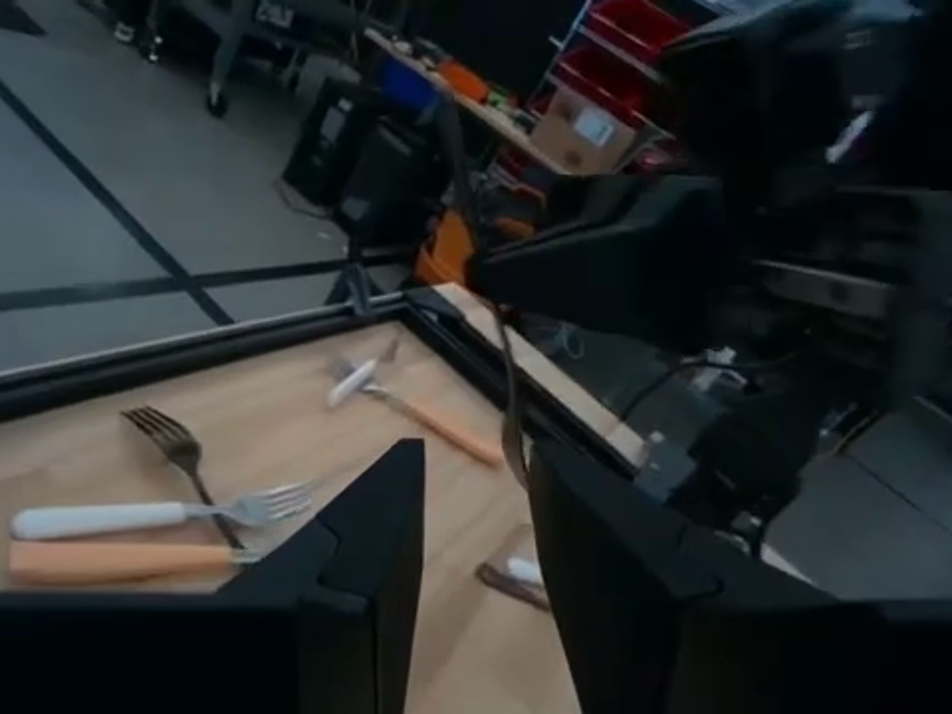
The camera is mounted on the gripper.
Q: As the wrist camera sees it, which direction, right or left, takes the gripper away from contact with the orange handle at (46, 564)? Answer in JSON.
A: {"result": "right"}
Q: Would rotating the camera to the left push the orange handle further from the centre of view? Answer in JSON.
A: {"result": "no"}
